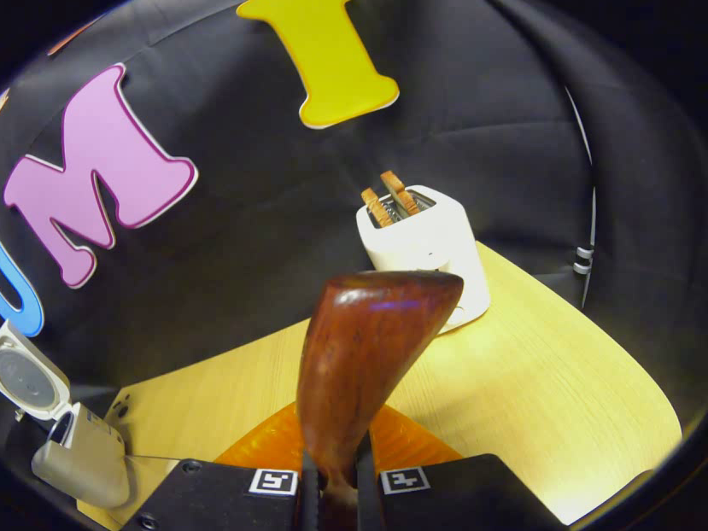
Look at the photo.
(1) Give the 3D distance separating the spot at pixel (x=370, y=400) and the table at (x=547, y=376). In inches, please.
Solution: The distance is about 10.2 inches.
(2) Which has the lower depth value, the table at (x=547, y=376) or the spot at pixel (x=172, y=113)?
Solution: The table at (x=547, y=376) is in front.
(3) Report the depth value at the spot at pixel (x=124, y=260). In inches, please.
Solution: It's roughly 13.2 inches from the lens.
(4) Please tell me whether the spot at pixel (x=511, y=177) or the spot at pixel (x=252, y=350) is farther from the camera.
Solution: That's the spot at pixel (x=252, y=350).
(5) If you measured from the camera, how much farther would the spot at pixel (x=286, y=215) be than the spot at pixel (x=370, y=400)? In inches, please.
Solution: Roughly 13.5 inches farther from the camera.
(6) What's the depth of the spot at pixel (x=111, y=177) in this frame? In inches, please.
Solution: It's about 10.0 inches away.
